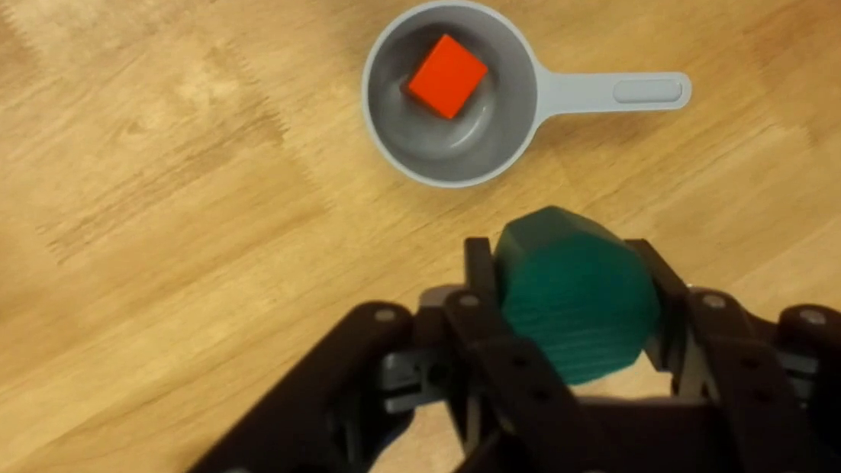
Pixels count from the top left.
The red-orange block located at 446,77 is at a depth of 28 centimetres.
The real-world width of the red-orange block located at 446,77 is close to 3 centimetres.
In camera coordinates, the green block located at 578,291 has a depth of 13 centimetres.
